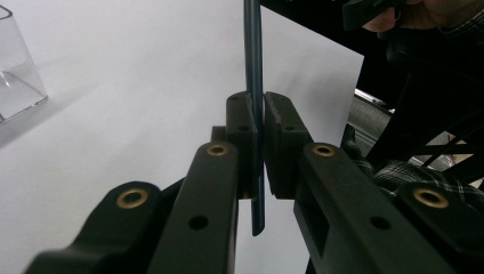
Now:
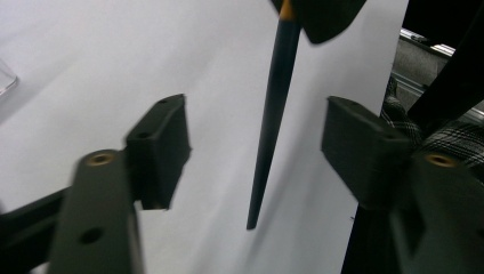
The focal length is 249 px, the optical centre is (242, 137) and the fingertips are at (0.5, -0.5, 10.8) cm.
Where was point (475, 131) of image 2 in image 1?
[410, 168]
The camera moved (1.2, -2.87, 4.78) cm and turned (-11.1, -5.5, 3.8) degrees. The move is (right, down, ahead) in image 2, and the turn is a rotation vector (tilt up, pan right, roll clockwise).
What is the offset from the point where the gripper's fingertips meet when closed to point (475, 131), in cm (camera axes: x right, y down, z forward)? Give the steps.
Same point in image 1: (410, 168)
Lens distortion: small
Corrected for the turn = (410, 168) rotated by (11.1, 5.5, -3.8) degrees = (447, 107)
Parallax in x = 447 - 475 = -28 px
Pixels from centre = 447 - 242 = 205 px
Depth = (focal length * move right - pixels from centre * move ahead) / parallax = (249 * 1.2 - 205 * 4.78) / (-28) = (298.8 - 979.9) / (-28) = -681.1 / (-28) = 24.3 cm
Right of the camera ≈ 23.0 cm
Down from the camera ≈ -0.5 cm
Offset = (right, down, depth) - fingertips = (23.0, -0.5, 24.3) - (0.5, -0.5, 10.8) = (22.5, 0.0, 13.5) cm
Between the fingers? no
